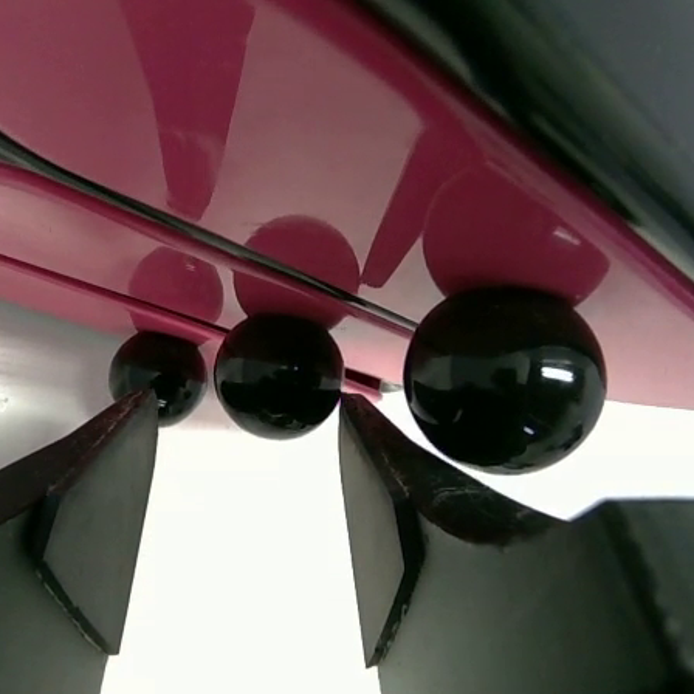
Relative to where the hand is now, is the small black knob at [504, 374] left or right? Right.
